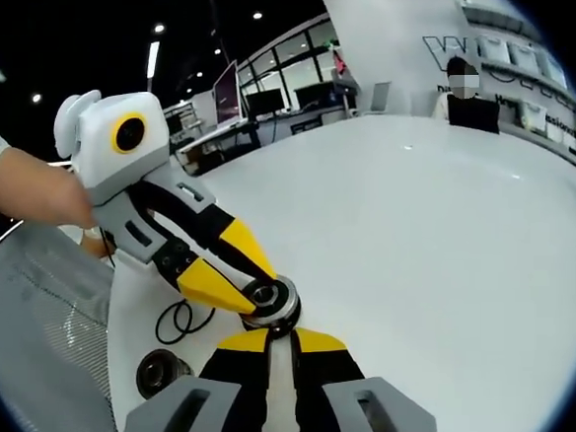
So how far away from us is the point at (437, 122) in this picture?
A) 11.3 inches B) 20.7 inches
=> B
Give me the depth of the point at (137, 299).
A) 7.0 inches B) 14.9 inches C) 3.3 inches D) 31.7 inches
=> A
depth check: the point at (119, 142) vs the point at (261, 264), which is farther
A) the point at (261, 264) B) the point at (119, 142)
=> A
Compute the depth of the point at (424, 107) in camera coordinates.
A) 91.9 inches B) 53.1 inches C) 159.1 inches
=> B
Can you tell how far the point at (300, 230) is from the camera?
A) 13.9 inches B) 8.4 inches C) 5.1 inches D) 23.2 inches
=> B
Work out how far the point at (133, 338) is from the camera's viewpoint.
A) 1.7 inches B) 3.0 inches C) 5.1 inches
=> C
